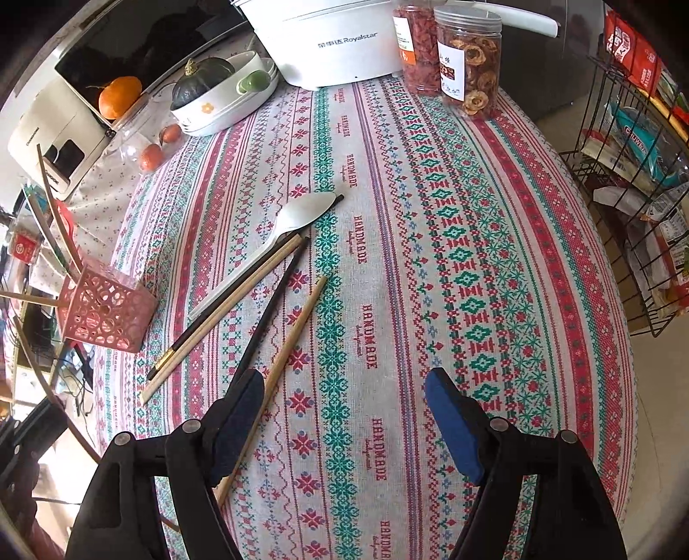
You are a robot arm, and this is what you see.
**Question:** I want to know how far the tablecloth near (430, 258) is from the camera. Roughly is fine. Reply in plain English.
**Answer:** Around 17 cm.

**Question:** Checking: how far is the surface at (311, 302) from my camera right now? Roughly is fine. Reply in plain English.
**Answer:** Looks like 18 cm.

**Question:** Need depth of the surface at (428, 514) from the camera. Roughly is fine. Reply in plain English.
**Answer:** The surface at (428, 514) sits about 12 cm away.

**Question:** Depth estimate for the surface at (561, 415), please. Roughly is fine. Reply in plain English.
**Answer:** The depth is 11 cm.

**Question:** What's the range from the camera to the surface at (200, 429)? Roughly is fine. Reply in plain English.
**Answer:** Around 7 cm.

